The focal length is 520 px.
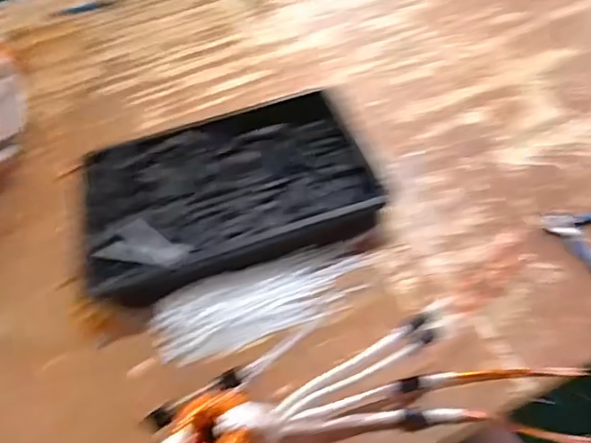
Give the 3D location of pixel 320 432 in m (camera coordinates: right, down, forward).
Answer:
(0.025, 0.200, 0.489)

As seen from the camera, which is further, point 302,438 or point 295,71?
point 295,71

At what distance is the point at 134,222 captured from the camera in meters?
0.669

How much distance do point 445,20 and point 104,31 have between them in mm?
669

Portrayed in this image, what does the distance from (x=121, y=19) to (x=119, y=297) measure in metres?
0.703

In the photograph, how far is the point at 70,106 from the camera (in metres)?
0.915

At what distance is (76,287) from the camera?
0.647m

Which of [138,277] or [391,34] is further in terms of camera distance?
[391,34]

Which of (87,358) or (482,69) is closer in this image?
(87,358)

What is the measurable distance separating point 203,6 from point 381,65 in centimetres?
43.6

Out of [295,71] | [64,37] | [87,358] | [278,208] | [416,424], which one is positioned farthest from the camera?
[64,37]

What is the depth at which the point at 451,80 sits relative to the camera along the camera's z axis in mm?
798

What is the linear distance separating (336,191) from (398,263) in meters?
0.123

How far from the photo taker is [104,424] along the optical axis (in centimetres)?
54.7

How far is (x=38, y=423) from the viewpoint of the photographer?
1.820 feet

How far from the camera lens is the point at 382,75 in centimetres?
85.3

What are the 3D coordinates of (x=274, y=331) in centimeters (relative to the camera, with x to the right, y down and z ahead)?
(-2.2, 12.4, 58.8)

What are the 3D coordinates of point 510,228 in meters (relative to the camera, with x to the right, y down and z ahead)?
(0.268, 0.009, 0.617)

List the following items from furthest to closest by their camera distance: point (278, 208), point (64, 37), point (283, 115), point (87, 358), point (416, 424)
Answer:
point (64, 37)
point (283, 115)
point (278, 208)
point (87, 358)
point (416, 424)

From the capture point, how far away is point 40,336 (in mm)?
615

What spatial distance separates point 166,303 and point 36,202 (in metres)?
0.281

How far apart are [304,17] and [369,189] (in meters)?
0.498

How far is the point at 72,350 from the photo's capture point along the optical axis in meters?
0.600
